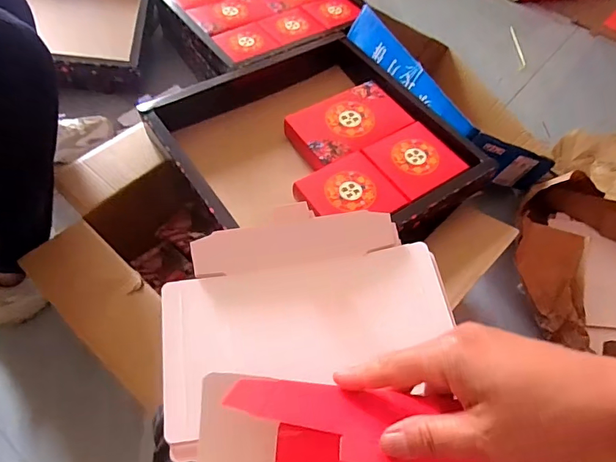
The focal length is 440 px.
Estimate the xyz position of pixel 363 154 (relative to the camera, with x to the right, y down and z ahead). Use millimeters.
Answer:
(92, -127, 734)

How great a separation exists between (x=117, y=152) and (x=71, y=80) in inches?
22.34

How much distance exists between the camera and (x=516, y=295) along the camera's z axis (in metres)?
0.842

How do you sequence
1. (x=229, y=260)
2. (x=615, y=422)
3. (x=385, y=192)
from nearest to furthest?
(x=615, y=422), (x=229, y=260), (x=385, y=192)

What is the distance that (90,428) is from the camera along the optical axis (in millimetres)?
731

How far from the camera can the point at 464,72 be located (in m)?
1.182

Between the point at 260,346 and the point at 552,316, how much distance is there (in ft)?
2.051

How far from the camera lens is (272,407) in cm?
26.0

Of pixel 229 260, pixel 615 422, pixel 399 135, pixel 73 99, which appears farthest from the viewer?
pixel 73 99

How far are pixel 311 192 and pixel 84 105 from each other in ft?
2.974

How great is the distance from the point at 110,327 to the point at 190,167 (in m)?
0.253

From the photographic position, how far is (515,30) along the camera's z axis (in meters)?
1.412

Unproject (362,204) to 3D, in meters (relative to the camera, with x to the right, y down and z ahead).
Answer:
(0.083, -0.041, 0.678)

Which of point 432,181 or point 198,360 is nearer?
point 198,360

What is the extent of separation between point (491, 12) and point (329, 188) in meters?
1.202

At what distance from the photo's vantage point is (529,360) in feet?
0.653

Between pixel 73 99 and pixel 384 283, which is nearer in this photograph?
pixel 384 283

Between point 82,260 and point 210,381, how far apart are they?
1.418 feet

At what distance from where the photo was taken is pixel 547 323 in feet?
2.565

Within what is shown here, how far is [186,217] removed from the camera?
855mm

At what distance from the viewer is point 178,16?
111.3cm

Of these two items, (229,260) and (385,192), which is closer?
(229,260)

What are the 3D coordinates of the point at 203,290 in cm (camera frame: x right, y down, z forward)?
(-8.9, 5.1, 38.5)
